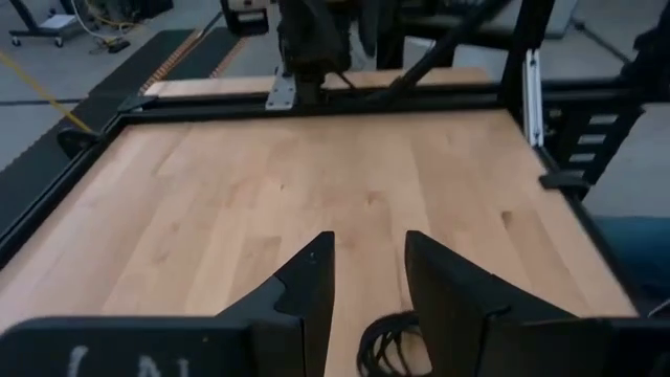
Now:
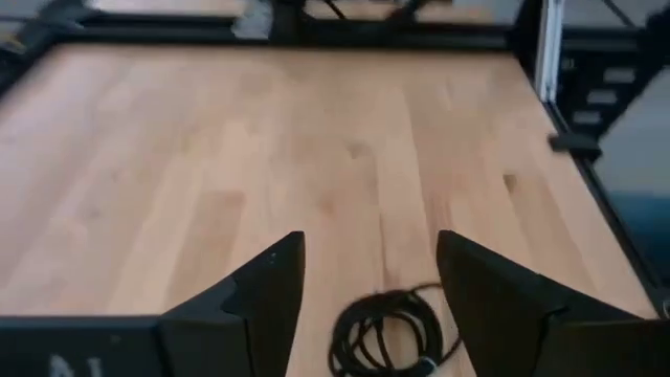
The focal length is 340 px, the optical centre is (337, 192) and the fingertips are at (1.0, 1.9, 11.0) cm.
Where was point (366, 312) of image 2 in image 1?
[387, 327]
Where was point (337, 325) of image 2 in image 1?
[363, 338]
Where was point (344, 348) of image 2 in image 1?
[370, 358]
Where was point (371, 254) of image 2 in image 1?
[389, 284]
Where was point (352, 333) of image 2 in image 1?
[376, 346]
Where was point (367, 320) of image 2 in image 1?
[388, 335]
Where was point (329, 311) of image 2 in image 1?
[356, 330]
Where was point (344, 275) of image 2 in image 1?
[368, 301]
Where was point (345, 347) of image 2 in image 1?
[371, 358]
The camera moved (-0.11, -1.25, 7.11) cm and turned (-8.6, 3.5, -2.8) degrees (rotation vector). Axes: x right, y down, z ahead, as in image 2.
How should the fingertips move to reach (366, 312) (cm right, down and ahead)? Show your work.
Match in image 1: (387, 327)
Lens distortion: small
With the camera's turn undone = (387, 327) rotated by (8.6, -3.5, 2.8) degrees = (359, 272)
Shift in y = 272 − 312 = -40 px
Pixels from centre = 272 − 192 = 80 px
Depth = (focal length × move down − pixels from centre × move ahead) / shift = (340 × (-1.25) − 80 × 7.11) / (-40) = (-425 − 568.8) / (-40) = -993.8 / (-40) = 24.8 cm
Right of the camera = (x − centre x) × depth / focal length = (366 − 337) × 24.8 / 340 = 2.1 cm
Down from the camera = (y − centre y) × depth / focal length = (312 − 192) × 24.8 / 340 = 8.8 cm
Offset = (right, down, depth) − fingertips = (2.1, 8.8, 24.8) − (1.0, 1.9, 11.0) = (1.1, 6.9, 13.8) cm
Would the fingertips close on that exact spot? no
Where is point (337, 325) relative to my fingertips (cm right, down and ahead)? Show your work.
Match in image 1: (363, 338)
Lens distortion: small
With the camera's turn undone = (363, 338) rotated by (8.6, -3.5, 2.8) degrees = (336, 281)
Shift in y = 281 − 325 = -44 px
Pixels from centre = 281 − 192 = 89 px
Depth = (focal length × move down − pixels from centre × move ahead) / shift = (340 × (-1.25) − 89 × 7.11) / (-44) = (-425 − 632.79) / (-44) = -1057.79 / (-44) = 24.0 cm
Right of the camera = (x − centre x) × depth / focal length = (337 − 337) × 24.0 / 340 = 0.0 cm
Down from the camera = (y − centre y) × depth / focal length = (325 − 192) × 24.0 / 340 = 9.4 cm
Offset = (right, down, depth) − fingertips = (0.0, 9.4, 24.0) − (1.0, 1.9, 11.0) = (-1.0, 7.5, 13.0) cm
Would the fingertips close on that exact spot? no
